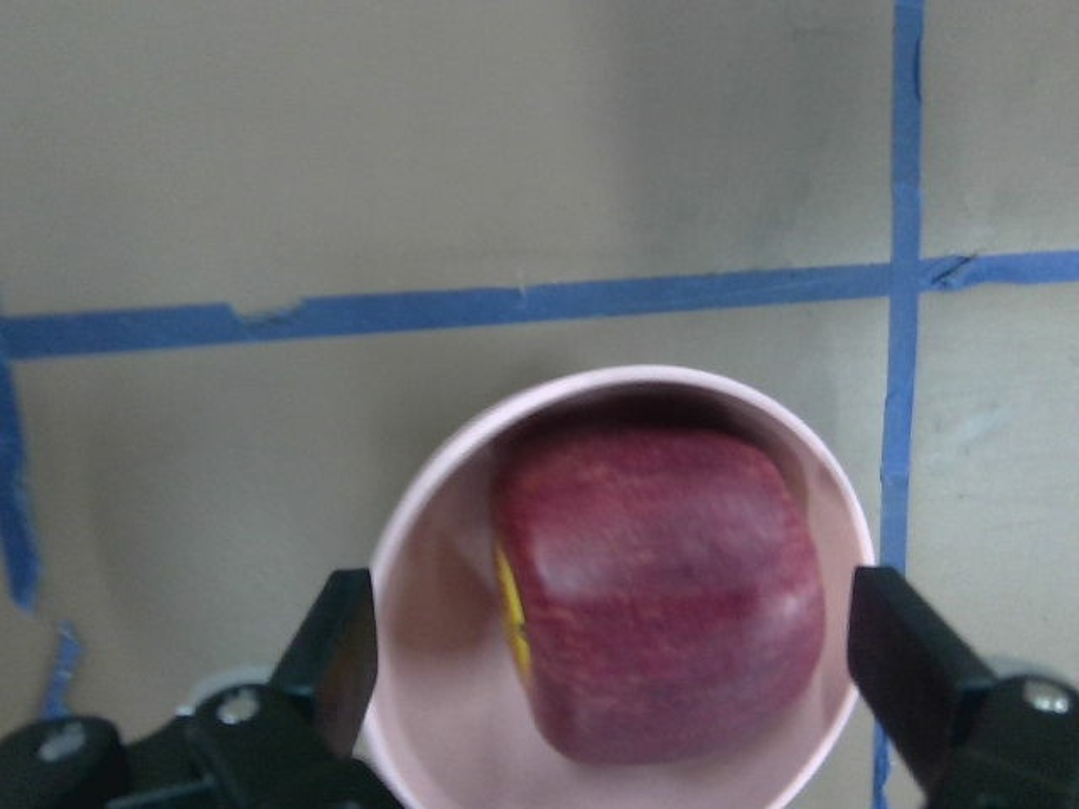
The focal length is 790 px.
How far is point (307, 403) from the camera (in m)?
0.20
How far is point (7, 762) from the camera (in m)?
0.09
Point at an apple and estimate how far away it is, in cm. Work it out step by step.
Pixel: (658, 557)
Endpoints: (634, 423), (687, 756)
Size in pixels = sqrt((687 - 634)^2 + (756 - 423)^2) = 337 px
True size: about 7.1 cm
Distance from the camera = focal length * true size / size in pixels = 790 * 7.1 / 337 = 16.6 cm
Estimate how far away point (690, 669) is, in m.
0.15
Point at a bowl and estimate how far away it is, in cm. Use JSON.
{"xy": [474, 745], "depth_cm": 20.4}
